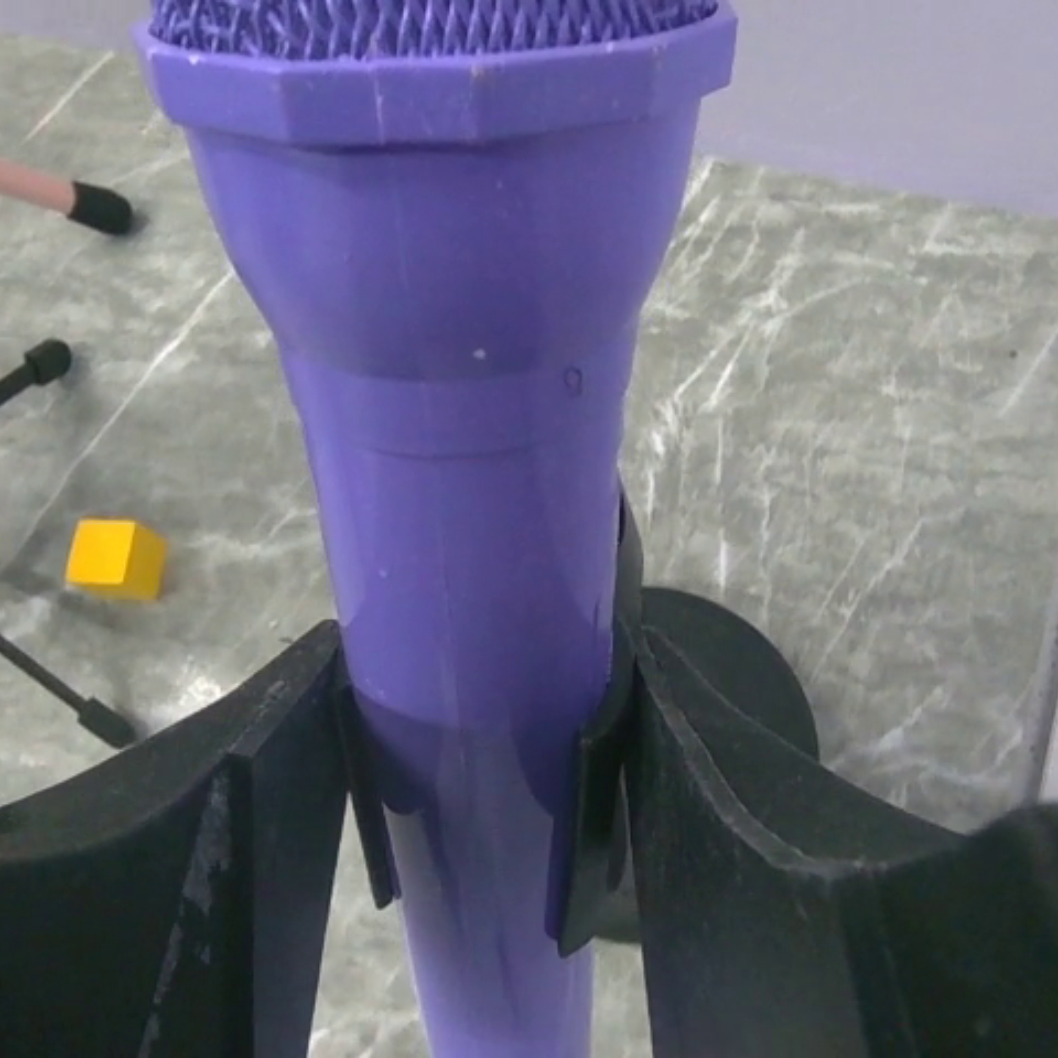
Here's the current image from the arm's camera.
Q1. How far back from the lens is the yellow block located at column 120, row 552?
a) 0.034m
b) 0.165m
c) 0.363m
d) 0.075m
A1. c

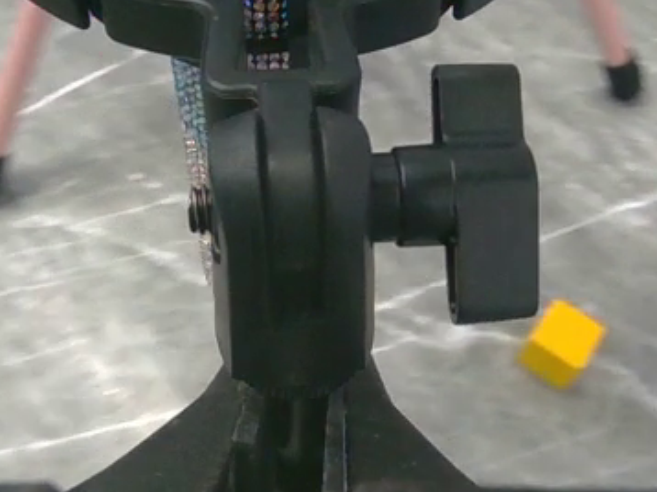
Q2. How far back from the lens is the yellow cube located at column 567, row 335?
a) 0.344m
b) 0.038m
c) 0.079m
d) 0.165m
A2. a

